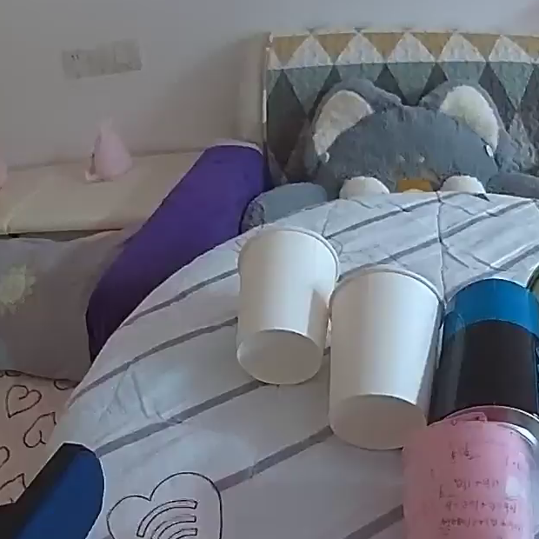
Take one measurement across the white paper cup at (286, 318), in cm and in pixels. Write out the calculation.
True span ≈ 10.3 cm
Edges: (285, 384), (288, 228)
Apparent span = √((288 - 285)² + (384 - 228)²) = 156 px
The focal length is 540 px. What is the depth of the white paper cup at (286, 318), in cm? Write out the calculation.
Depth = focal length × true span / apparent span = 540 × 10.3 / 156 = 35.7 cm
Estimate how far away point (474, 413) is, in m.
0.239
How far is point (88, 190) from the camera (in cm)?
126.6
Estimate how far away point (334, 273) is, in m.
0.362
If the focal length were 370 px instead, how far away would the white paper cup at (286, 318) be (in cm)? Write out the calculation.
Depth = focal length × true span / apparent span = 370 × 10.3 / 156 = 24.4 cm
